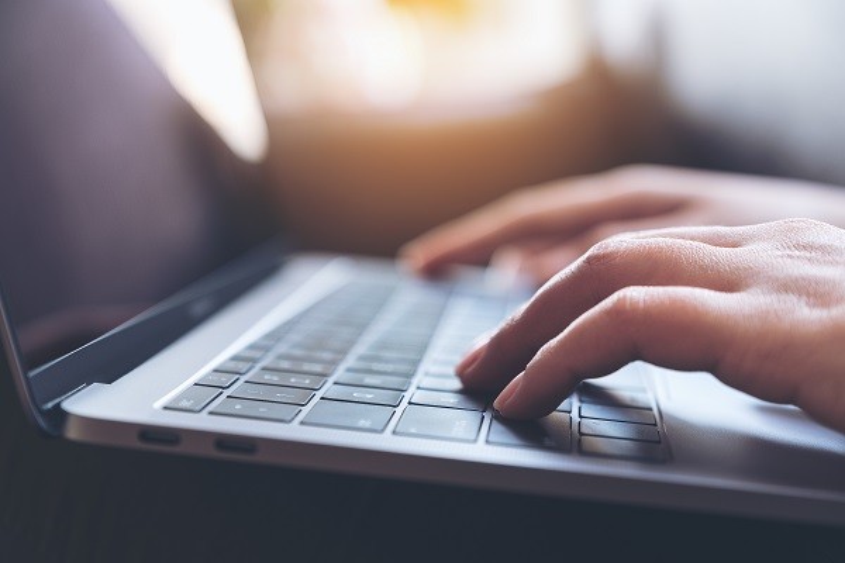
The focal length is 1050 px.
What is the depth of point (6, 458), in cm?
21.7
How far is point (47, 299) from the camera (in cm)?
21.7
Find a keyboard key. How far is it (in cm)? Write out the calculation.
Location: (348, 415)
Edges: (307, 414), (392, 415)
Size in the image = sqrt((392 - 307)^2 + (415 - 414)^2) = 85 px
Physical size ≈ 1.7 cm
Depth = focal length * physical size / size in the image = 1050 * 1.7 / 85 = 21.0 cm
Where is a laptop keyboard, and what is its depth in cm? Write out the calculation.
Location: (409, 379)
Edges: (197, 379), (658, 421)
Size in the image = sqrt((658 - 197)^2 + (421 - 379)^2) = 463 px
Physical size ≈ 10.1 cm
Depth = focal length * physical size / size in the image = 1050 * 10.1 / 463 = 22.9 cm
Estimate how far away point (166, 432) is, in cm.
20.2
